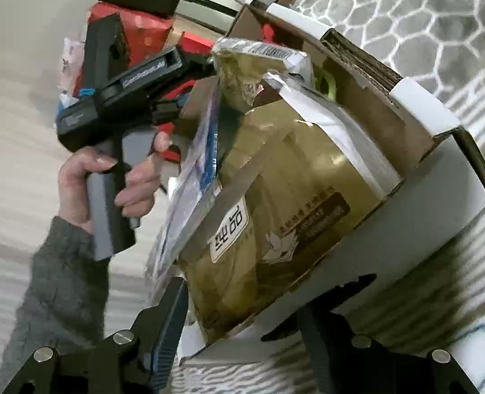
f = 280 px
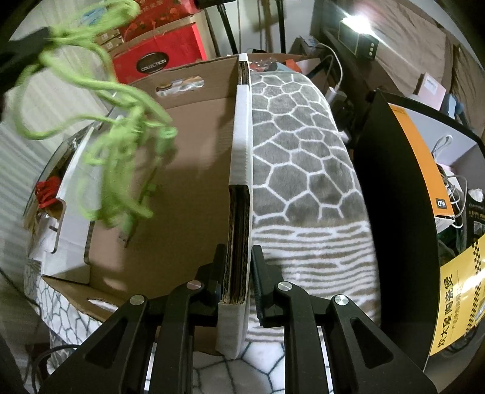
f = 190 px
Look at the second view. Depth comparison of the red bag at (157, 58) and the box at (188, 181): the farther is the red bag.
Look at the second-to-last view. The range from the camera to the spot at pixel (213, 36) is 75.3 cm.
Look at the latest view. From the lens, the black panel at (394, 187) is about 12.4 cm away.
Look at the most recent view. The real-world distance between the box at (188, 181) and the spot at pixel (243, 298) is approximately 11.9 cm.
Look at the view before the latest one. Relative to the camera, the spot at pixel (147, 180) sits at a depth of 23.2 cm.
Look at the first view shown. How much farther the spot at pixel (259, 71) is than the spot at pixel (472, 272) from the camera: 5.7 cm.
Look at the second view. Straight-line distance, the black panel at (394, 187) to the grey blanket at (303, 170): 9.1 cm.
